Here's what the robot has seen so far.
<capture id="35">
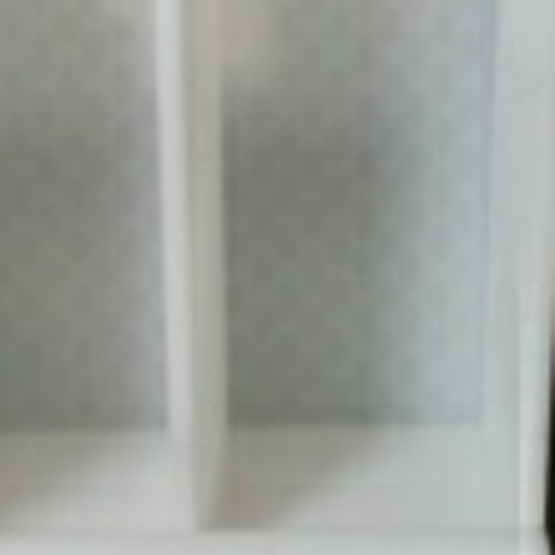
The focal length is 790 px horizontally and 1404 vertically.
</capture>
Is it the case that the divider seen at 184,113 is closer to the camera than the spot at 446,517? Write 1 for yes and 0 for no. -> 1
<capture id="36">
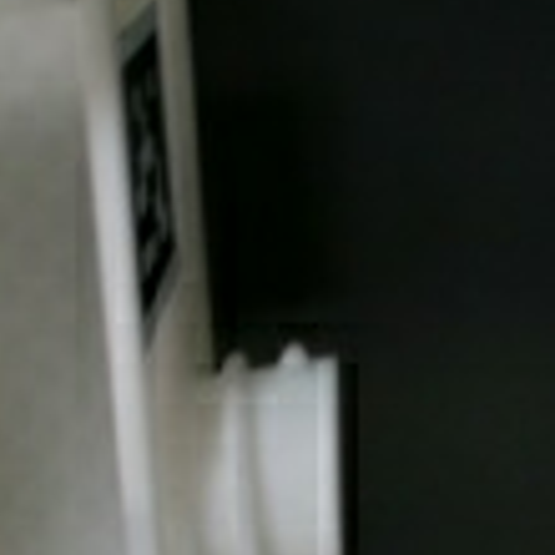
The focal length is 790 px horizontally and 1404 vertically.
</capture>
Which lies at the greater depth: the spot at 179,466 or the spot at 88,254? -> the spot at 88,254
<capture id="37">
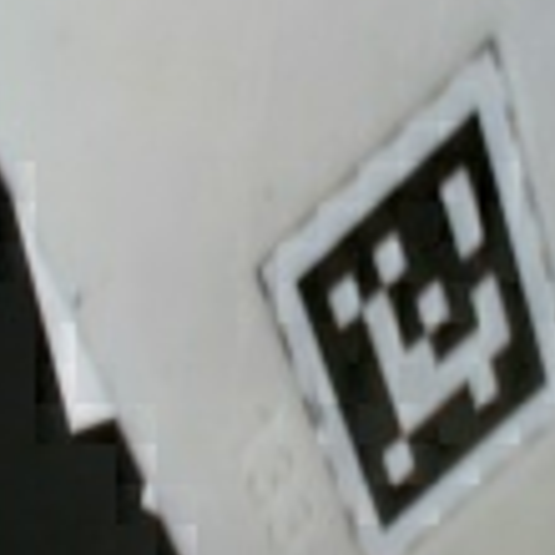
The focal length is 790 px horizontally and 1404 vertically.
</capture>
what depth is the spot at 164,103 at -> 71 millimeters
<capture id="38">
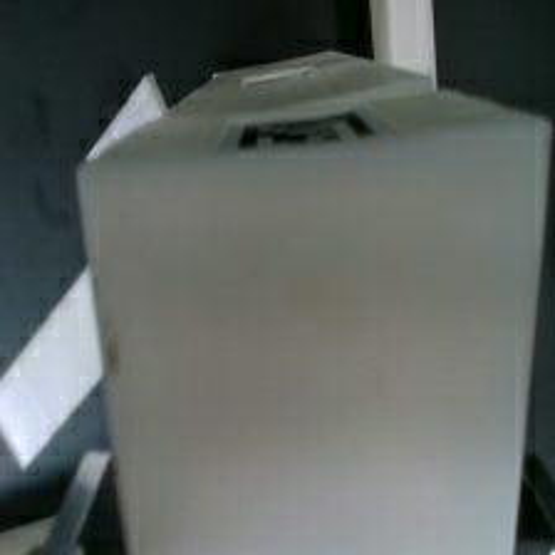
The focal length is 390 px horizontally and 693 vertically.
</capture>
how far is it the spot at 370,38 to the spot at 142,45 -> 110 millimeters
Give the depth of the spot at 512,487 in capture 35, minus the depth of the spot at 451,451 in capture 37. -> 60 millimeters
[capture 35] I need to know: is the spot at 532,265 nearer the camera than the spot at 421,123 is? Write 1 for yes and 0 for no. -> 1
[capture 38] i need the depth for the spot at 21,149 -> 193 millimeters
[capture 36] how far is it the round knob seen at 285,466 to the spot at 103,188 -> 35 millimeters
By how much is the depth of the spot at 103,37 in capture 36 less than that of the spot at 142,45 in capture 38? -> 87 millimeters
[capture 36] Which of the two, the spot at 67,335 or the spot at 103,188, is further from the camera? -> the spot at 67,335
